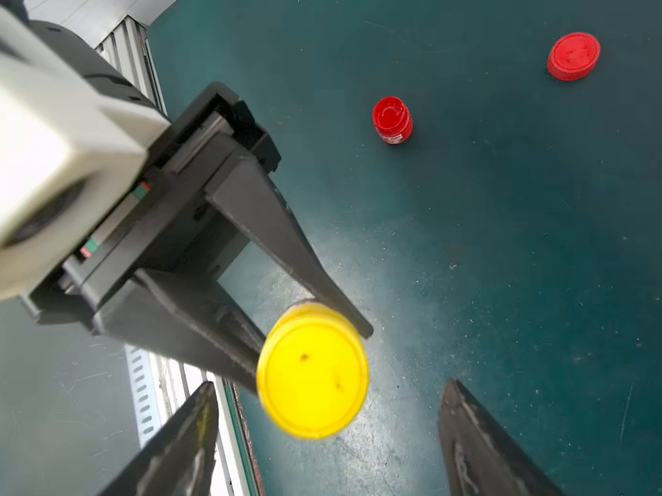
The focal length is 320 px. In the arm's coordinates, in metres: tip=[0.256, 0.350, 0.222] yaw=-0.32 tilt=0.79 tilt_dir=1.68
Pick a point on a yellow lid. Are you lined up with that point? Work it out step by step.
Yellow lid: at (311, 371)
Spot straight below the gripper: (323, 400)
Error right in the image ≈ -0.001 m
Error up in the image ≈ 0.008 m
Image right, in the arm's axes = (cos(yaw), sin(yaw)) = (cos(-0.32), sin(-0.32)) = (0.949, -0.315)
Image up, in the arm's axes = (-sin(yaw), cos(yaw)) = (0.315, 0.949)
Move = error right · image right + error up · image up = -0.001 · (0.949, -0.315) + 0.008 · (0.315, 0.949) = (0.002, 0.008) m
Target = tip + move = (0.256, 0.350) + (0.002, 0.008) = (0.258, 0.358) m
Length of the move = √(0.002² + 0.008²) = 0.008 m
Lined up (within 0.02 m)? 0.008 < 0.02, so yes
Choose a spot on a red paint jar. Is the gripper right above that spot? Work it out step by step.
Red paint jar: at (391, 116)
Spot straight below the gripper: (323, 400)
Error right in the image ≈ -0.007 m (measured parallel to the ground, though from here the point appears right of the landing spot)
Error up in the image ≈ 0.182 m
Image right, in the arm's axes = (cos(yaw), sin(yaw)) = (cos(-0.32), sin(-0.32)) = (0.949, -0.315)
Image up, in the arm's axes = (-sin(yaw), cos(yaw)) = (0.315, 0.949)
Move = error right · image right + error up · image up = -0.007 · (0.949, -0.315) + 0.182 · (0.315, 0.949) = (0.051, 0.175) m
Target = tip + move = (0.256, 0.350) + (0.051, 0.175) = (0.307, 0.525) m
Length of the move = √(0.051² + 0.175²) = 0.182 m
Lined up (within 0.02 m)? 0.182 ≥ 0.02, so no
